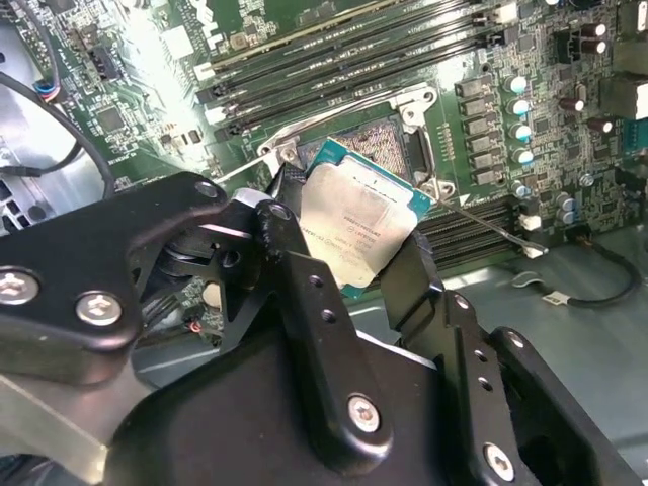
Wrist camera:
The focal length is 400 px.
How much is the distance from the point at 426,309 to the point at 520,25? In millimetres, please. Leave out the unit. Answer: 168
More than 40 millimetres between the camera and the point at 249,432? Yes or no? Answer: Yes.
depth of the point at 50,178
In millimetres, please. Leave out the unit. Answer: 250
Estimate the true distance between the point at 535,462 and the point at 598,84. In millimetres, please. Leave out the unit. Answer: 209
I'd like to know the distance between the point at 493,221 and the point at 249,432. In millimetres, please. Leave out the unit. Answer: 228
